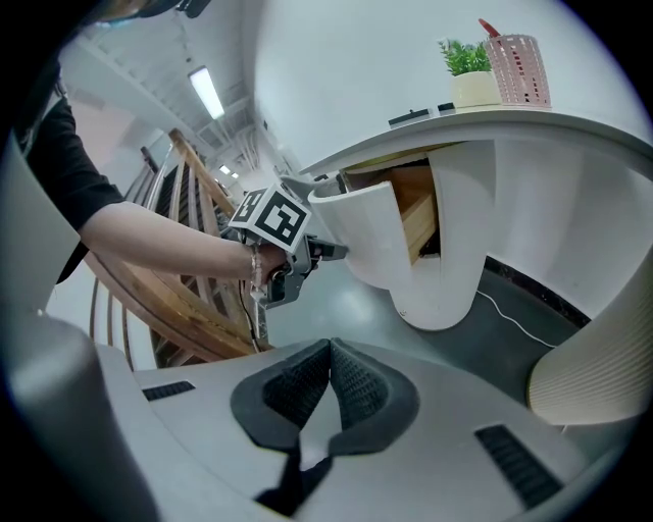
Estimate the real-world distance between the surface at 290,307 and the surface at 331,245.
113.0 centimeters

what depth is the surface at 352,277 at
112.6 centimeters

what is distance between the surface at 206,185 and the surface at 462,246
277.6 centimeters

What is the true 3D distance from the surface at 413,295 to the surface at 352,277?
64.7 centimeters

depth of the surface at 331,245
25.4 centimeters

Is the distance from the camera to the surface at 413,295 smaller than the distance from the camera to the surface at 462,246?
no

If I'm looking through this camera, how far away is the surface at 290,307?
125.2 centimeters

depth of the surface at 245,180
365.2 centimeters

